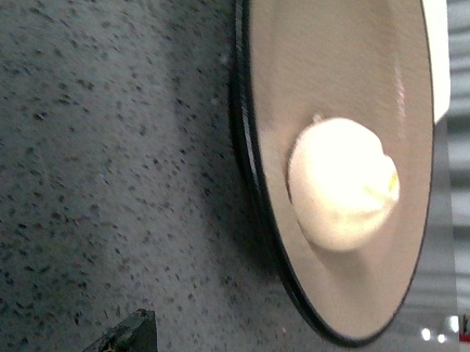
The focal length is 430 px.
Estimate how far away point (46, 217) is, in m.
0.117
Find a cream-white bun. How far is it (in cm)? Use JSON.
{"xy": [342, 176], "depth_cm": 16.7}
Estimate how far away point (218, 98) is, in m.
0.179
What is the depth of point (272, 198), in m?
0.130
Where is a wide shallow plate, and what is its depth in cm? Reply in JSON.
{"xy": [333, 40], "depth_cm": 23.0}
